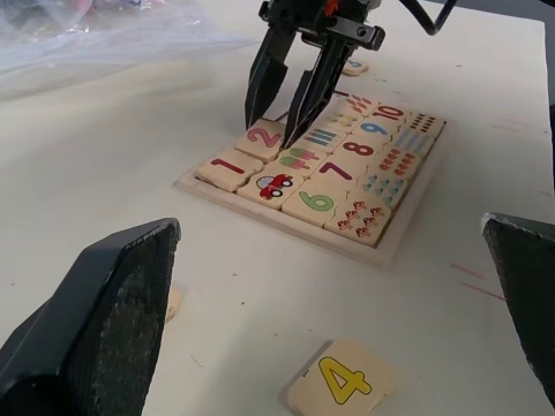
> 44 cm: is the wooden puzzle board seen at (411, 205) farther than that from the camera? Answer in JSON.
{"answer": false}
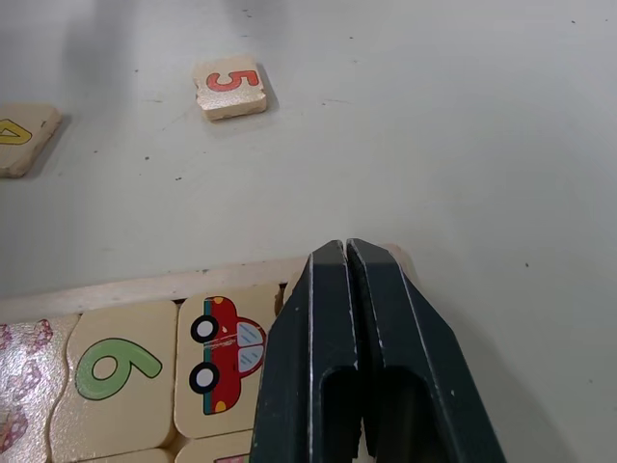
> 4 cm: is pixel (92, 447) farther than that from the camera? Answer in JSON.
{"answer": true}
